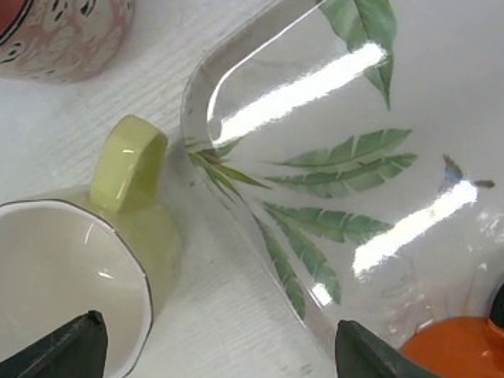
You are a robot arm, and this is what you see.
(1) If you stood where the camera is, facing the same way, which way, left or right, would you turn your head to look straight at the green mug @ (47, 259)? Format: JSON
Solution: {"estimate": "left"}
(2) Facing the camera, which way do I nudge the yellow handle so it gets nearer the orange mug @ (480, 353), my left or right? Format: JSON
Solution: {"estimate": "left"}
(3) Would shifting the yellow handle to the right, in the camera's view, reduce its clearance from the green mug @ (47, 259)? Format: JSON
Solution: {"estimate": "no"}
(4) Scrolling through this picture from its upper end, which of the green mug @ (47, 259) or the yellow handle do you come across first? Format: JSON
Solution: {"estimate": "the yellow handle"}
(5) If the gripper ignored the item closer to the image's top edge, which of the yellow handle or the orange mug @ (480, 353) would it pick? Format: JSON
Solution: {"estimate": "the orange mug"}
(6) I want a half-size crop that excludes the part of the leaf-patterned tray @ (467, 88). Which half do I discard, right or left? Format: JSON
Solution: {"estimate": "right"}
